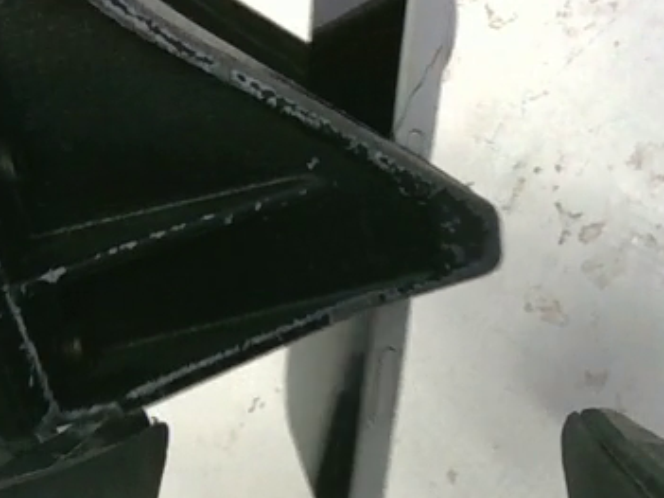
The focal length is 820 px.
Q1. Which object has the greater depth, the point at 530,355 or the point at 131,360?
A: the point at 530,355 B: the point at 131,360
A1. A

Q2. Between the point at 112,53 and the point at 564,160, which is nearer the lens?
A: the point at 564,160 B: the point at 112,53
A2. B

Q3. What is the depth value of the point at 394,283?
A: 140 mm B: 301 mm
A3. A

Q4. Any idea how far the point at 530,355 is from the point at 564,160?
A: 26 mm B: 78 mm C: 45 mm
A4. B

Q5. Tell me the distance from the viewpoint to the point at 122,178.
A: 262 mm B: 124 mm
A5. B

Q6. Give the depth of the point at 443,8 relative to the camera.
A: 140 mm B: 269 mm
A6. A

Q7. Give me the direct distance from the point at 443,8 to the point at 112,53.
A: 116 mm B: 55 mm
A7. B

